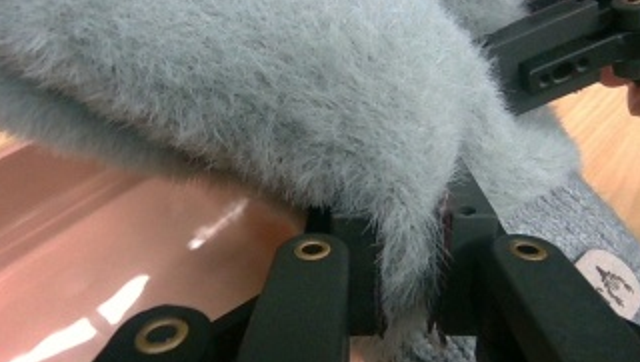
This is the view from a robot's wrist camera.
Query: The fur near [231, 79] to the spot at pixel [541, 43], how far?
Result: 6.9 cm
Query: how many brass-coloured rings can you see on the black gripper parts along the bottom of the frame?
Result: three
Query: How far is the spot at pixel [575, 75] from me, looking through this camera?
Result: 10.2 cm
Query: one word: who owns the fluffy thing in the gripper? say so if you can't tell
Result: Unknown
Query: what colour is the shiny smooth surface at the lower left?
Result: pinkish copper
